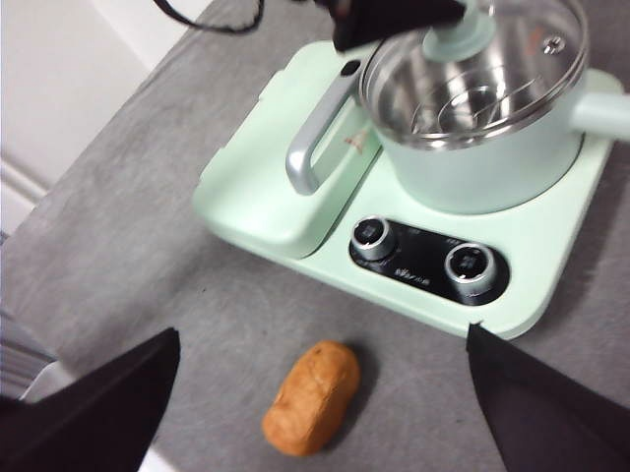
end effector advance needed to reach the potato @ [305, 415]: 6.3 in
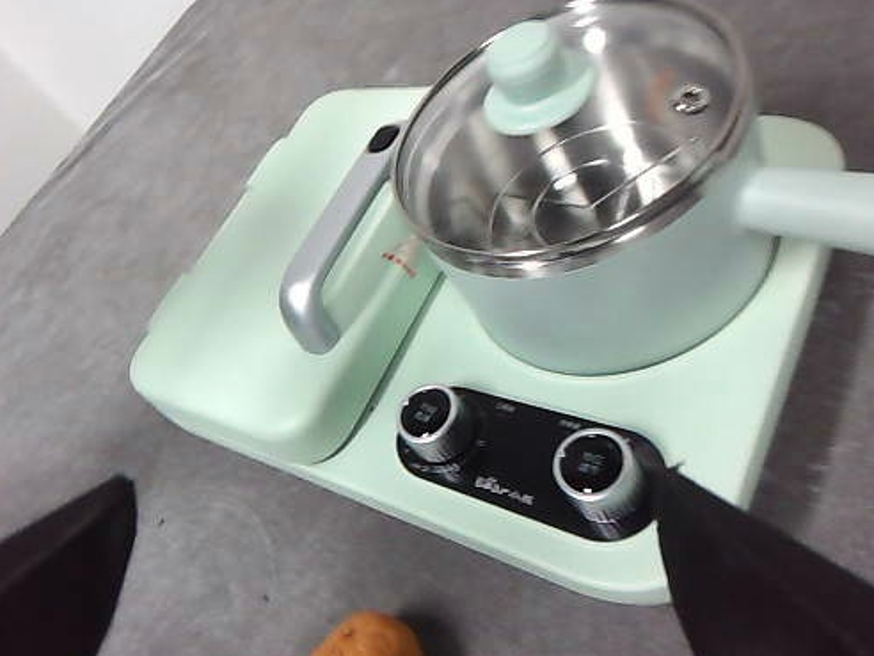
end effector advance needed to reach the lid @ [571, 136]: 9.4 in
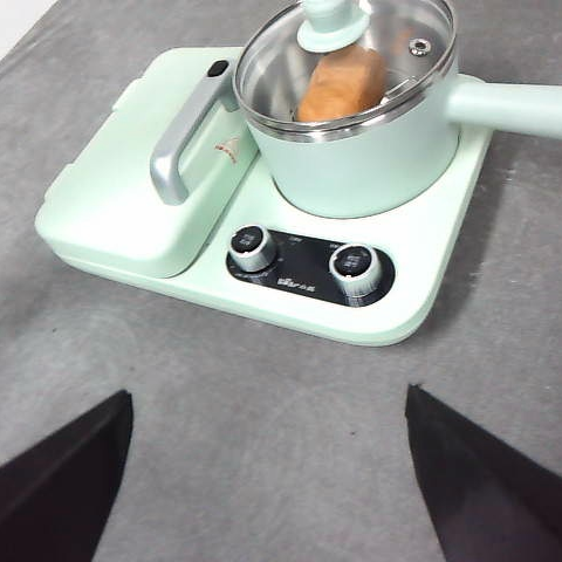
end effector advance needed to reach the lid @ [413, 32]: 11.4 in
